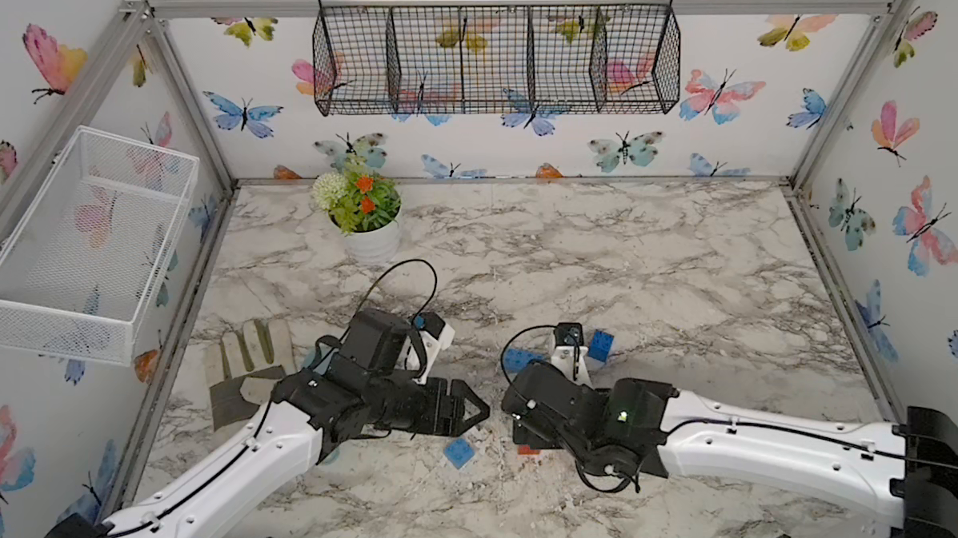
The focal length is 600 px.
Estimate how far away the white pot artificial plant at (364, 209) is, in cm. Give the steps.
Real size ~ 11.5 cm
Opposite edges: (334, 229), (393, 189)
Apparent size = sqrt((393 - 334)**2 + (229 - 189)**2) = 71 px
Distance = focal length * real size / apparent size = 600 * 11.5 / 71 = 97.2 cm
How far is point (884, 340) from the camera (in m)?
1.025
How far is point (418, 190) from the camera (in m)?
1.236
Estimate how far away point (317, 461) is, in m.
0.575
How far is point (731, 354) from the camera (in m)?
0.988
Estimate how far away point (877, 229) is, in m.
1.042
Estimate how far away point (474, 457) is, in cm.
87.9
